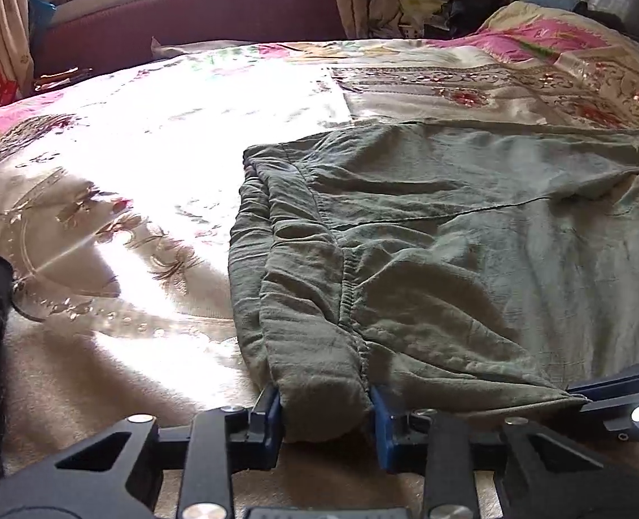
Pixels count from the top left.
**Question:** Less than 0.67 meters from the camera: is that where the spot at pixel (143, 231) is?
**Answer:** yes

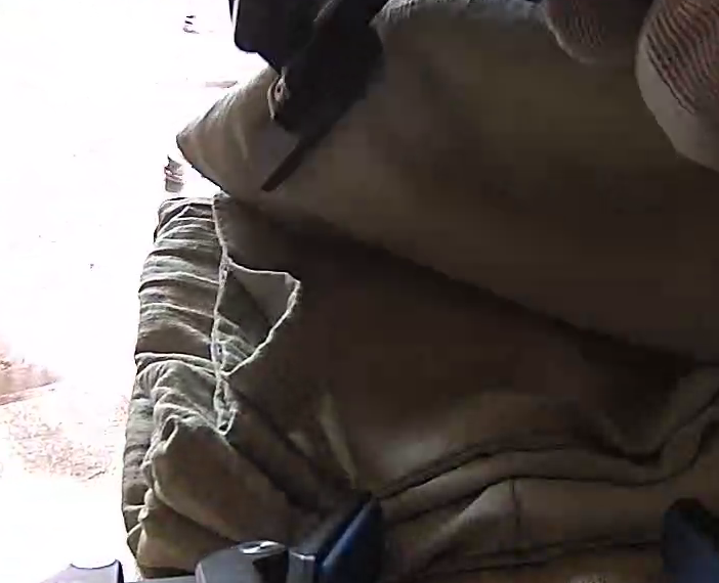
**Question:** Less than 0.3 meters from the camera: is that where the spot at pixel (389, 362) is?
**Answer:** yes

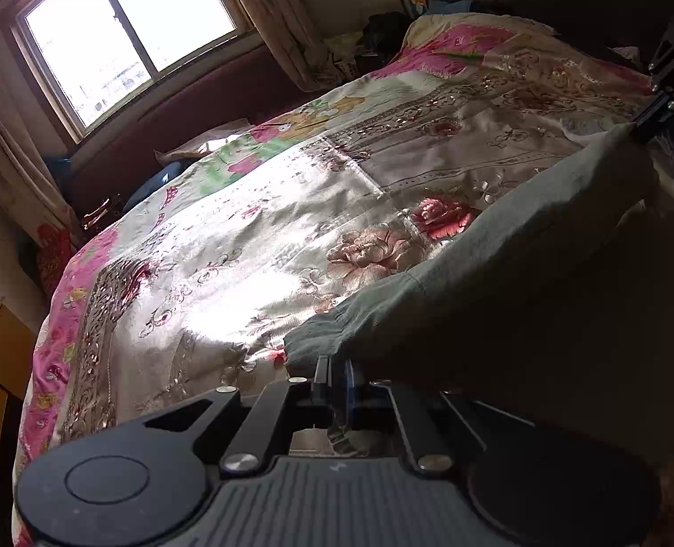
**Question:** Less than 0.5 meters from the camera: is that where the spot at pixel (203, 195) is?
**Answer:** no

